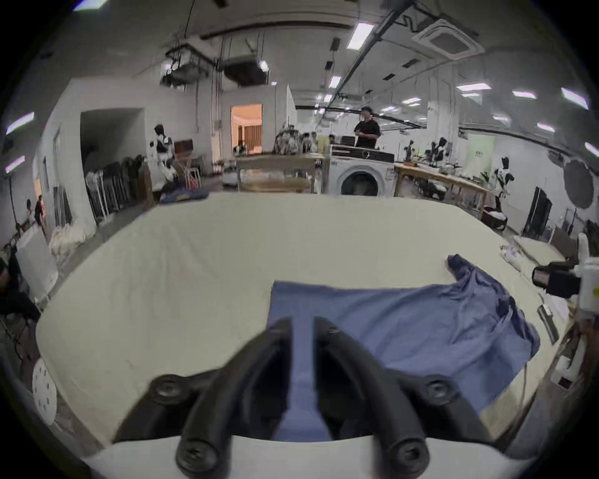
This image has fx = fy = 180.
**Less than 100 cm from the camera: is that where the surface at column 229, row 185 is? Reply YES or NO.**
NO.

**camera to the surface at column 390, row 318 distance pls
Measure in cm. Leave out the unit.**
28.7

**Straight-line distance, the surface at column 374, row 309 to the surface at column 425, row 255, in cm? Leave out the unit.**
30.4

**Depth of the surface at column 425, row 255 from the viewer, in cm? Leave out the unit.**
46.5

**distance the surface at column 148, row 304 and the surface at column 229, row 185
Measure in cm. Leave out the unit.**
385.8

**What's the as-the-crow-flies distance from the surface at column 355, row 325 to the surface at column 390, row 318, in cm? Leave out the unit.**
7.4

